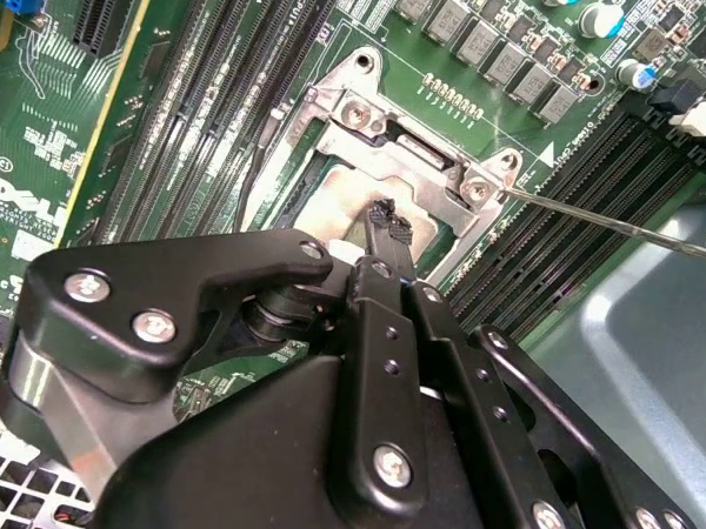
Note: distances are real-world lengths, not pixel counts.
The Euclidean distance from the point at x=0, y=402 to the point at x=238, y=80 measures 10 centimeters.
The Euclidean distance from the point at x=282, y=266 to the point at x=101, y=326 measures 4 centimeters.
The Euclidean distance from the point at x=282, y=148 to the point at x=652, y=367 measures 14 centimeters.
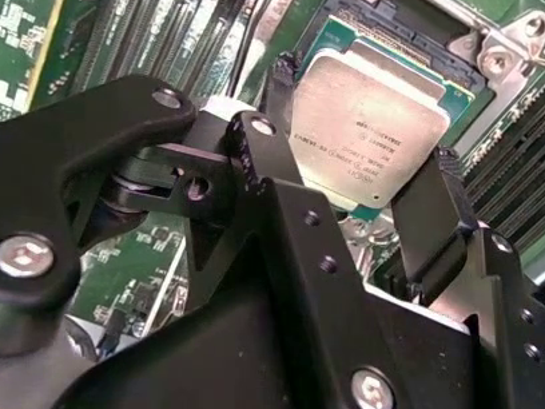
The Euclidean distance from the point at x=298, y=404 to the point at x=484, y=12 measures 12 centimeters.
The Euclidean distance from the point at x=532, y=225 to the point at x=442, y=211 measures 7 centimeters.
The Euclidean distance from the point at x=421, y=255 to the point at x=15, y=186 measures 10 centimeters.
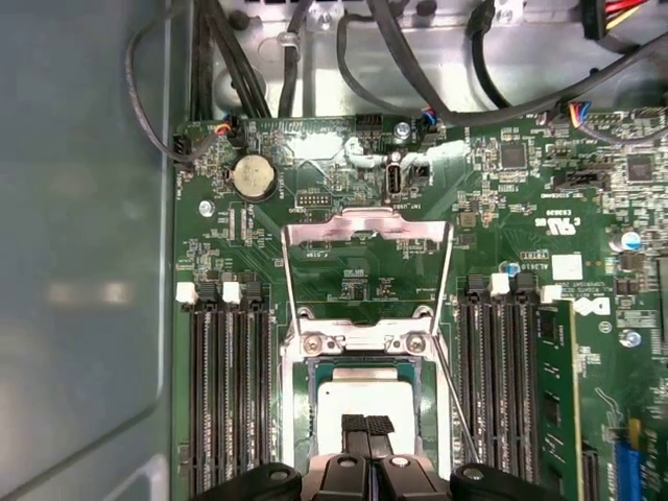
The Euclidean distance from the point at x=559, y=258 to the point at x=189, y=219 measures 18 centimeters.
The Euclidean distance from the point at x=231, y=236 to the point at x=514, y=253 measures 13 centimeters.
The Euclidean distance from the point at x=370, y=437 to the point at x=396, y=314 measures 7 centimeters.
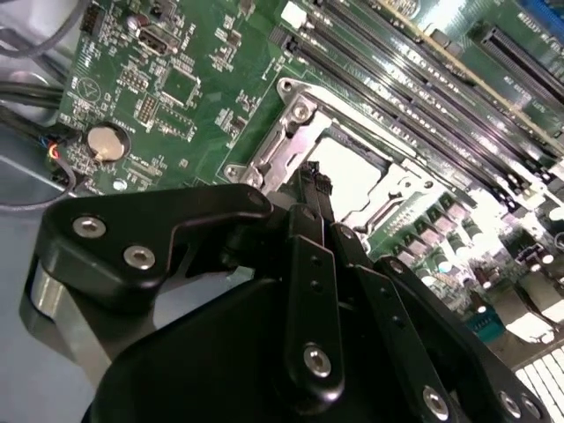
The Euclidean distance from the point at x=53, y=44 to the point at x=183, y=323 measures 12 centimeters.
The Euclidean distance from the point at x=63, y=384 to the point at x=209, y=60 measures 29 centimeters.
The Euclidean distance from the point at x=189, y=178 to the point at x=408, y=103 measures 12 centimeters.
